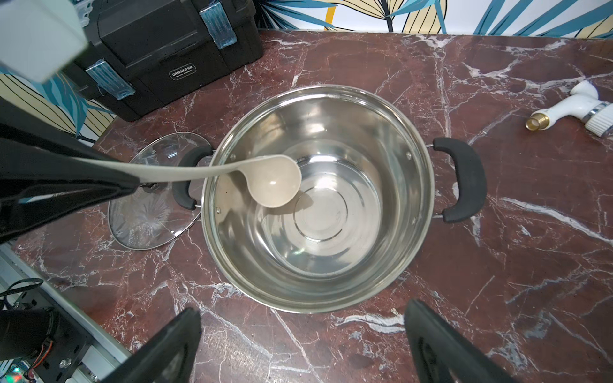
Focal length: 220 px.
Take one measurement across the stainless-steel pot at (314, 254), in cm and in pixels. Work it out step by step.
Real size: about 25.1 cm
Opposite edges: (225, 275), (411, 122)
Apparent size = sqrt((411 - 225)^2 + (275 - 122)^2) = 241 px
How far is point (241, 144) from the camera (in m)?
0.309
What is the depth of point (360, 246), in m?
0.311
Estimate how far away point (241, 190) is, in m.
0.323
